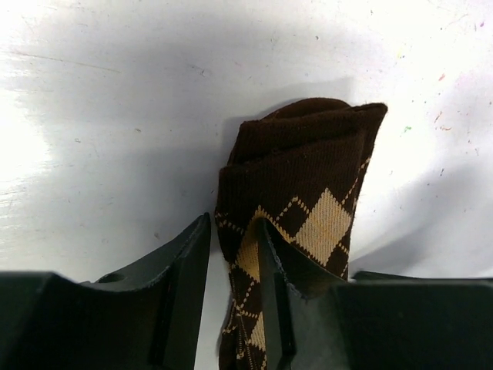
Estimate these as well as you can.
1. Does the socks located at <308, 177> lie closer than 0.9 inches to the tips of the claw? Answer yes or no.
no
